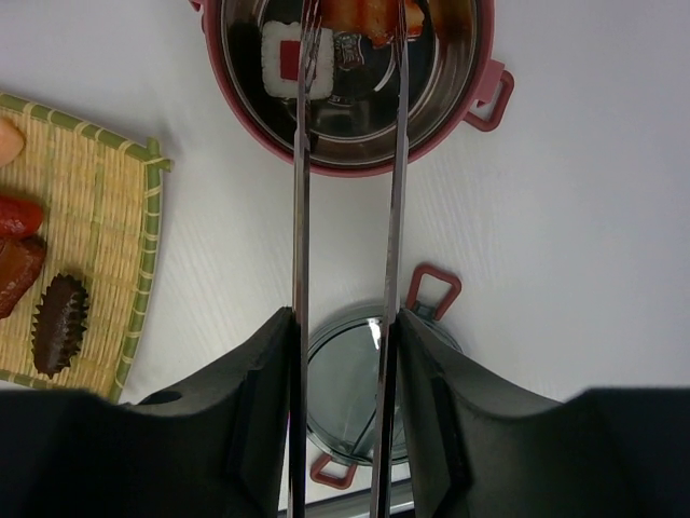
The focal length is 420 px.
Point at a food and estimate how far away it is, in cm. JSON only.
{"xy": [58, 329], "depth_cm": 28.9}
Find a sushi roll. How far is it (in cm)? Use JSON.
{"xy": [278, 37], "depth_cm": 23.7}
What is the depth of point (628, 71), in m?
0.279
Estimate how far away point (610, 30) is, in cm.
27.1
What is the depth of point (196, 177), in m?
0.289
